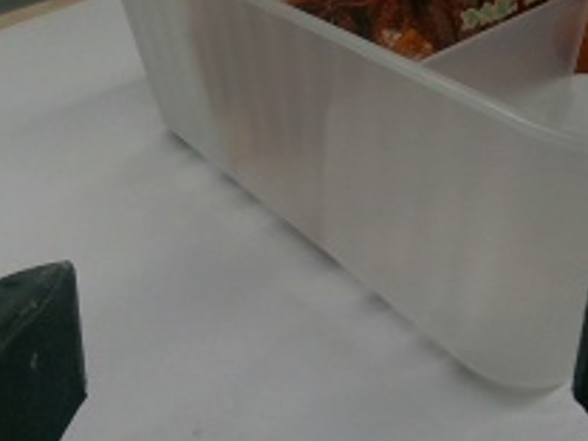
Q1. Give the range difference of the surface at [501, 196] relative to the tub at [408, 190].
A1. -0.026 m

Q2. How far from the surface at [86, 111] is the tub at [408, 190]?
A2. 0.214 m

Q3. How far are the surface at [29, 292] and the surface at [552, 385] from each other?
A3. 0.147 m

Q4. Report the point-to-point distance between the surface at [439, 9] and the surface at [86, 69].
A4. 0.209 m

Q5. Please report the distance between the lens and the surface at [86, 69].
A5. 0.355 m

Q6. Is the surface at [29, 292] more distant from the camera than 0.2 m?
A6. no

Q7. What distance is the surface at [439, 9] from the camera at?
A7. 0.241 m

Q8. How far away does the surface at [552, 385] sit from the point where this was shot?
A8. 0.174 m

